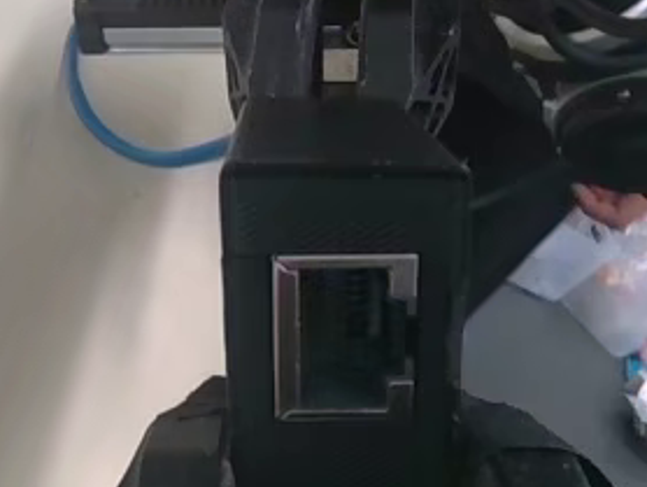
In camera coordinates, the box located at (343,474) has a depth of 80 mm.
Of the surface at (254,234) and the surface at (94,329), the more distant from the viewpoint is the surface at (94,329).
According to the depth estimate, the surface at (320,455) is 80 mm from the camera.
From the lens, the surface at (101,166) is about 340 mm away.
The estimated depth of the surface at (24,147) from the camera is 319 mm.
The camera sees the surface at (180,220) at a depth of 343 mm.
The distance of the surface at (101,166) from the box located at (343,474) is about 277 mm.
